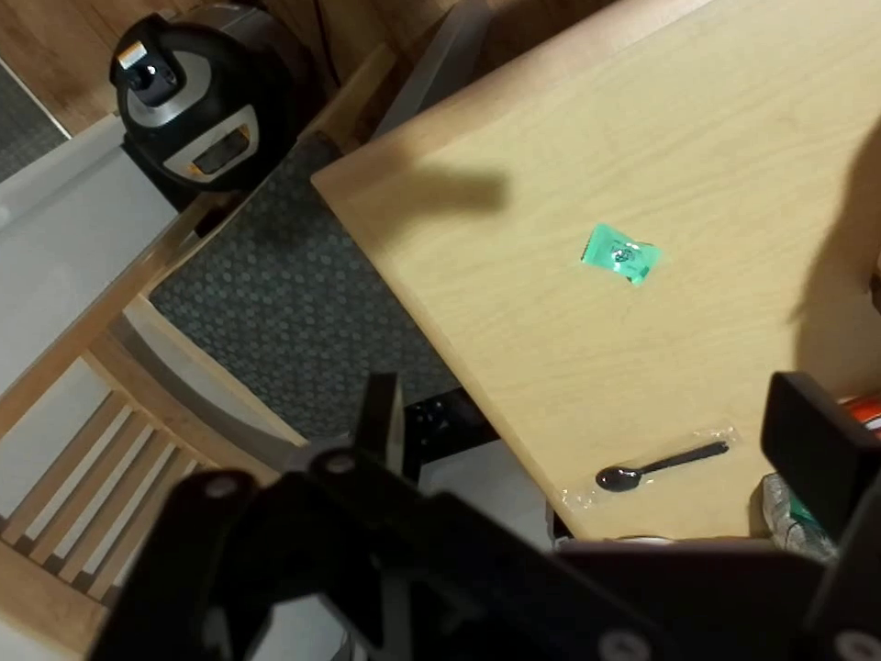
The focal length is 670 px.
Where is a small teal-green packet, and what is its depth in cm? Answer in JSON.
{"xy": [622, 253], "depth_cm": 55.3}
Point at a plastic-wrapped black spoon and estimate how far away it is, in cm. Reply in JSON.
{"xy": [668, 464], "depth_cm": 68.5}
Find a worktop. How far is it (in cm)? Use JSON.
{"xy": [723, 321], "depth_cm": 58.4}
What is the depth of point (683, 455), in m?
0.68
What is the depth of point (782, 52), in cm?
45.4
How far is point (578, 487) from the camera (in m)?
0.72
